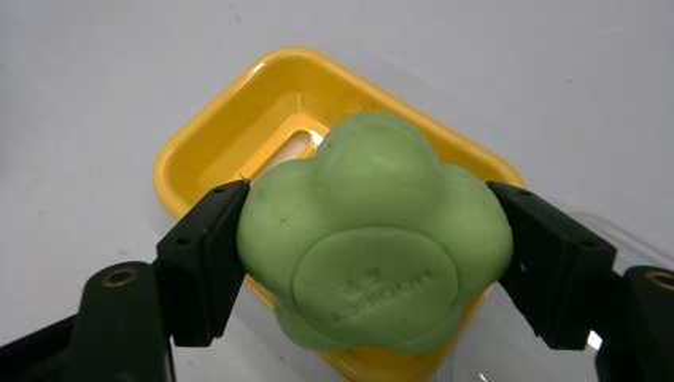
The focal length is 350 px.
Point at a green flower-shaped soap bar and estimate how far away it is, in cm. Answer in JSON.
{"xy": [375, 239], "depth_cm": 6.6}
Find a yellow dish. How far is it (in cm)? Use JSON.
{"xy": [266, 123], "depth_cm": 16.7}
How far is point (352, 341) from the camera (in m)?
0.073
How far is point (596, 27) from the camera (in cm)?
19.5
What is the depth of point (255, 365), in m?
0.138
